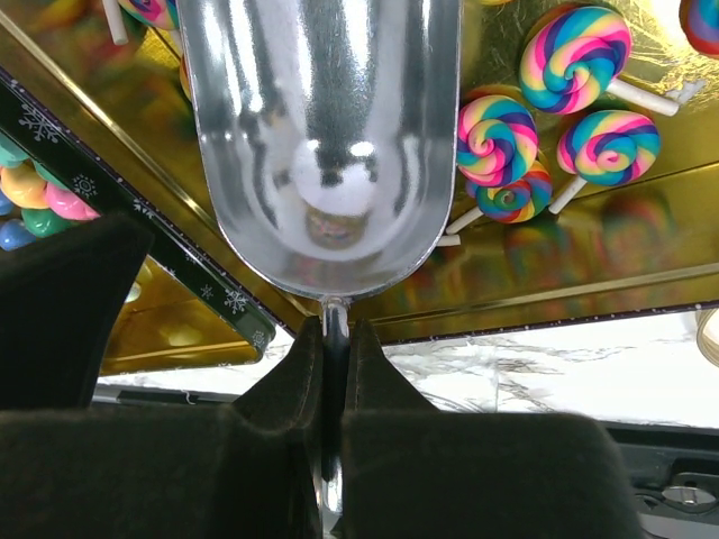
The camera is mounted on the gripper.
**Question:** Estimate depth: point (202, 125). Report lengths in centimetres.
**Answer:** Around 9.6 centimetres.

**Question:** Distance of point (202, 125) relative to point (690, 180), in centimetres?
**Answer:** Around 13.9 centimetres.

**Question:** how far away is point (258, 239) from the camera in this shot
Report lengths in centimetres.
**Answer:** Around 10.6 centimetres.

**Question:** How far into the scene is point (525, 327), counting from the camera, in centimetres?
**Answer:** Around 13.4 centimetres.

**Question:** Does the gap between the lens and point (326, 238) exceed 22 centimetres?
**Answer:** Nope.

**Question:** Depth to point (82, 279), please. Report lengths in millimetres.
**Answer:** Around 99 millimetres.

